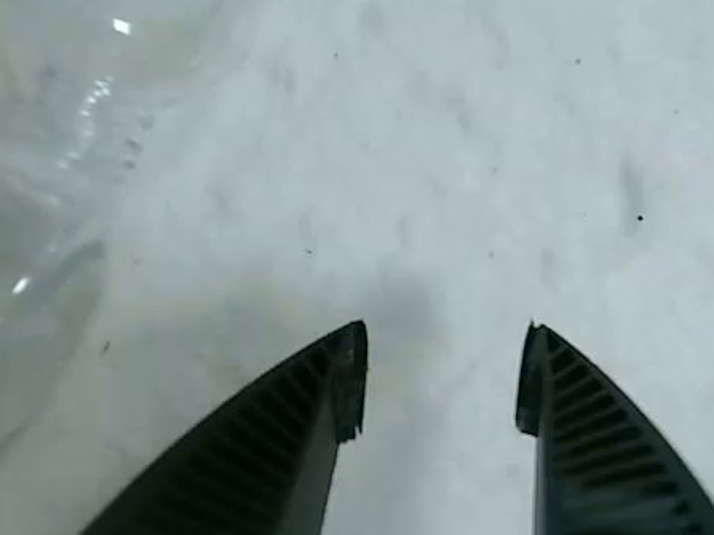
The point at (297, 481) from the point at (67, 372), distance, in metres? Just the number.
0.066

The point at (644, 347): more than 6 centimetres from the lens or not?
yes

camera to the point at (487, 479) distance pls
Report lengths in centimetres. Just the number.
14.3

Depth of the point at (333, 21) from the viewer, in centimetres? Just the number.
15.3

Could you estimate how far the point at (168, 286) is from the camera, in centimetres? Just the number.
14.5

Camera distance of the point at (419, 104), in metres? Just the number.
0.152

